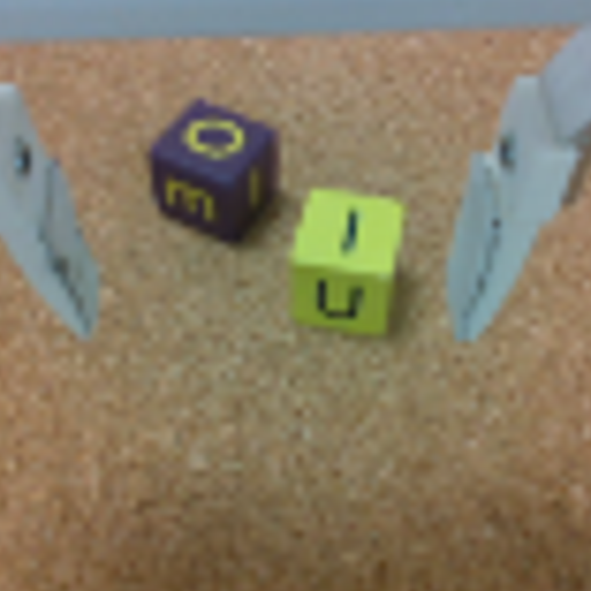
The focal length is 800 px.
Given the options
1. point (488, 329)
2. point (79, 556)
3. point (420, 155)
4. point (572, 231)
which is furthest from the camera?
point (420, 155)

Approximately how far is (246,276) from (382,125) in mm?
101

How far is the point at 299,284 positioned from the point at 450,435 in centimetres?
7.0

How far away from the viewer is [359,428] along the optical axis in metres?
0.261

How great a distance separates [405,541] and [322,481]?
0.031 meters

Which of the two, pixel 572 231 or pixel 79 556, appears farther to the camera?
pixel 572 231

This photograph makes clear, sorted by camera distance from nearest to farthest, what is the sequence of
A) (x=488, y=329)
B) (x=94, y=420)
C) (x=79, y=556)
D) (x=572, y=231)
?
(x=79, y=556) → (x=94, y=420) → (x=488, y=329) → (x=572, y=231)

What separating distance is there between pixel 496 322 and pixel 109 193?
0.522 feet

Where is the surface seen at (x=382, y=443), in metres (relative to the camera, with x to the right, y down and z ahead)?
(0.028, 0.048, 0.258)

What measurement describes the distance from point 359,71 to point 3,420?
219 mm

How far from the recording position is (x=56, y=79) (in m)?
0.362

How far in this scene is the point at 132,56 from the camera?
1.221ft

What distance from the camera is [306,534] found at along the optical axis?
0.240m

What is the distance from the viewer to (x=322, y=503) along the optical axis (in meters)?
0.245

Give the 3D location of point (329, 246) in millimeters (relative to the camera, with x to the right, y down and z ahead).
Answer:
(11, -16, 261)

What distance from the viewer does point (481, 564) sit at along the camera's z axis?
0.235 metres

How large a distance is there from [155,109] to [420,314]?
15.3cm

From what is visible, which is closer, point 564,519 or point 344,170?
point 564,519

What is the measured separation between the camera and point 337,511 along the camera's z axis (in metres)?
0.244

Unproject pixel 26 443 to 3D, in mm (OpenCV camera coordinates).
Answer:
(-86, 47, 257)

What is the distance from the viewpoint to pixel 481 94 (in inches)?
14.16

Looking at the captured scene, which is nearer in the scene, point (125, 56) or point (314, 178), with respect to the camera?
point (314, 178)

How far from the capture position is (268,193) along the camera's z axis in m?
0.312
